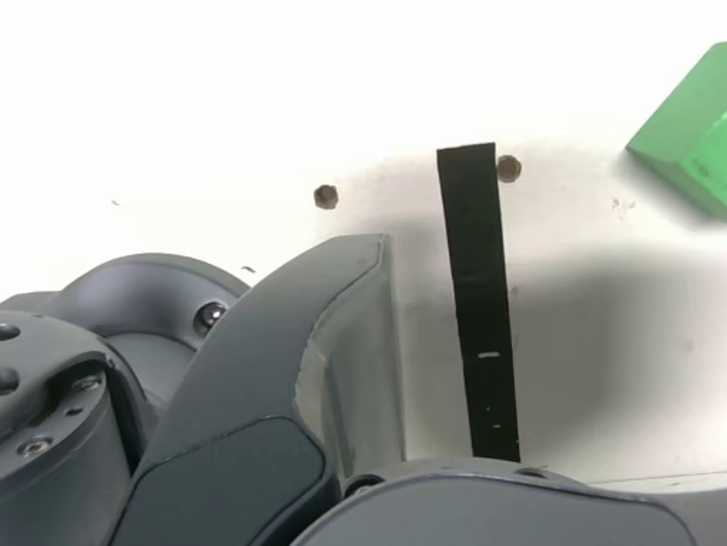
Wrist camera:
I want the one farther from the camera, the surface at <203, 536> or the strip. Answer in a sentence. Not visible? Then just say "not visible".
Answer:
The strip is more distant.
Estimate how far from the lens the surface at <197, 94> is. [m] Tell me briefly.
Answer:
About 0.190m.
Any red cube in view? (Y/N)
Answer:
N.
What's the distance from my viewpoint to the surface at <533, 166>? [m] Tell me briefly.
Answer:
Around 0.190m.
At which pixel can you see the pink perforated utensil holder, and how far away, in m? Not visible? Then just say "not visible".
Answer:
not visible
